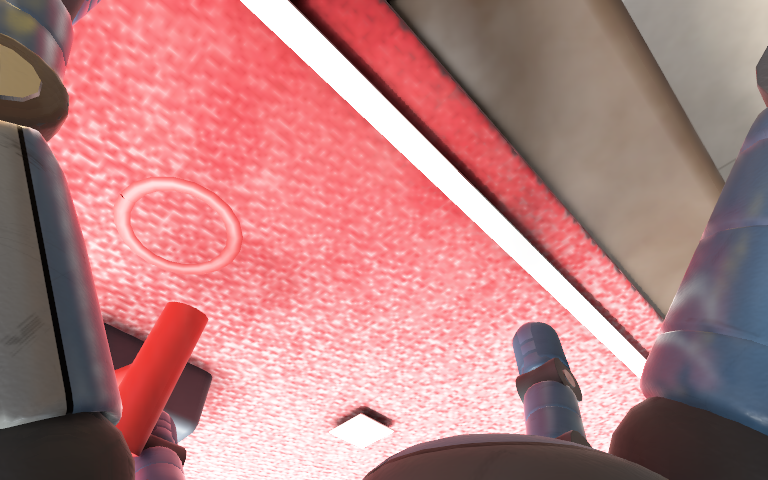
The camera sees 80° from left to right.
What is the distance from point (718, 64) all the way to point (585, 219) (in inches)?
37.95

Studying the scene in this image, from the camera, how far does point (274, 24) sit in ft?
0.555

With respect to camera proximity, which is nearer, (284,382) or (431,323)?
(431,323)

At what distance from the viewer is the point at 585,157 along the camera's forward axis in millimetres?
226

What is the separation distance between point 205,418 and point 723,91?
1.156m

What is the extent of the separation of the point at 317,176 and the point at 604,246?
0.549 feet

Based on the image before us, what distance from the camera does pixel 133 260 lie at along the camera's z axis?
0.249 metres

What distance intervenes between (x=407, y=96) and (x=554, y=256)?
0.126m

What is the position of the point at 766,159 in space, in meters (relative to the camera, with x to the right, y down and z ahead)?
(0.051, -0.011, 0.061)

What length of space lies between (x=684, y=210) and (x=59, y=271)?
0.916 ft

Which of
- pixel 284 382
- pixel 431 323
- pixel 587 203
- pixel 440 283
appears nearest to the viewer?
pixel 587 203

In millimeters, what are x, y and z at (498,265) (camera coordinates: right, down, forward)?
(65, 14, 259)

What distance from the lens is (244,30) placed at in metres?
0.178

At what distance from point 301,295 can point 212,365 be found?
0.306 ft

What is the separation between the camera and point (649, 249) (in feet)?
0.869

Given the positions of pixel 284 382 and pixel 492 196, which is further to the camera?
pixel 284 382

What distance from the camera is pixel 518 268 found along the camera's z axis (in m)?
0.260

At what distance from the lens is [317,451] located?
0.386 metres

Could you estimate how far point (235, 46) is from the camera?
0.595 ft

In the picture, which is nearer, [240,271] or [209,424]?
[240,271]

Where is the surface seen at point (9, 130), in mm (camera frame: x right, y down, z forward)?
(-53, -16, 65)

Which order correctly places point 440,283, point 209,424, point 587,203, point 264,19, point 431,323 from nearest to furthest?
1. point 264,19
2. point 587,203
3. point 440,283
4. point 431,323
5. point 209,424

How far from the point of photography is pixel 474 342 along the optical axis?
0.987 feet
